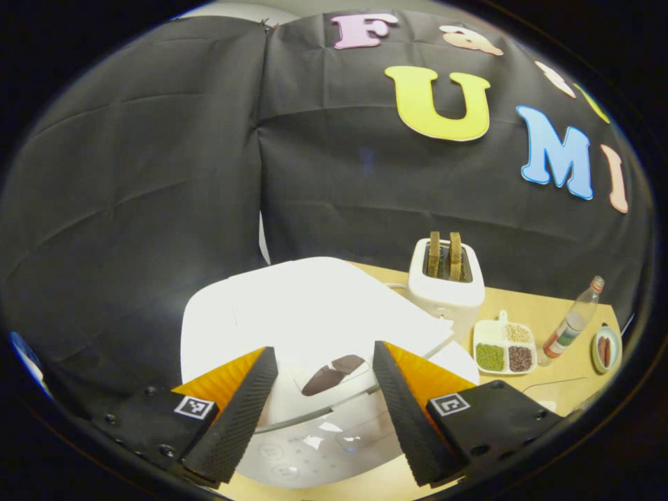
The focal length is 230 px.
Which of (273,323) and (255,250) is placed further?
(255,250)

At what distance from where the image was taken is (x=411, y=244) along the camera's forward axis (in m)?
0.72

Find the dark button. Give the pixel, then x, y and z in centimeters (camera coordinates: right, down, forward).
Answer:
(330,376), at (-0.1, 10.0, 13.3)

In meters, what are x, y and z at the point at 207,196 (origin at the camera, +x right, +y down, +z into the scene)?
(-0.440, -0.218, 0.667)

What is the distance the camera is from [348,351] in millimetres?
156

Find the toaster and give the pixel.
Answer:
(442, 284)

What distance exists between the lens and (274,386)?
0.12m

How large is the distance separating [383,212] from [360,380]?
0.64 m

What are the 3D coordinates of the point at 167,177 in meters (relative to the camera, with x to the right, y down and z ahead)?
(-0.524, -0.267, 0.522)

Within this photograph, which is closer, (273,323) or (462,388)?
(462,388)

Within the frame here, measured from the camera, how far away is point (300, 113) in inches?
24.96

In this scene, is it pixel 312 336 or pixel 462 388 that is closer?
pixel 462 388

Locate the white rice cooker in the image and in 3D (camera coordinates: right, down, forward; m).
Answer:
(306, 313), at (-0.026, 0.069, 0.205)

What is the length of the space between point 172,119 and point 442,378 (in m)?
0.88

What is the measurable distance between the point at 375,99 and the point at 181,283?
966 millimetres

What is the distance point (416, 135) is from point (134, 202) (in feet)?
2.90

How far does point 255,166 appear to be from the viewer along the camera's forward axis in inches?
31.18

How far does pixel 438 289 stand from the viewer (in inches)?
11.46

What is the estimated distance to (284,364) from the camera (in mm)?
144

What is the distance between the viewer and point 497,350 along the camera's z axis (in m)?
0.32
